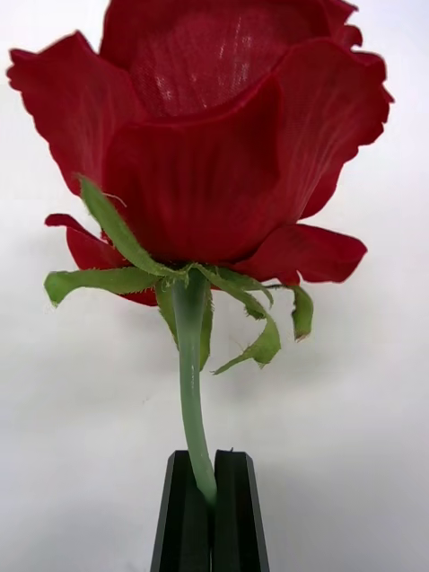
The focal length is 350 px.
Between the spot at (x=30, y=170) and the spot at (x=103, y=535), the one that comes first in depth is the spot at (x=103, y=535).
Of the spot at (x=64, y=533) and the spot at (x=396, y=410), the lower depth value goes to the spot at (x=64, y=533).
From the spot at (x=333, y=215) to the spot at (x=267, y=534) it is 0.152 m.
From the viewpoint of this photo, the spot at (x=304, y=532) is 0.151 m away.
The spot at (x=333, y=215) sits 0.184 m from the camera.
The spot at (x=267, y=534) appears at a camera distance of 0.148 m.
distance from the spot at (x=30, y=170) to the spot at (x=103, y=535) is roughly 0.159 m
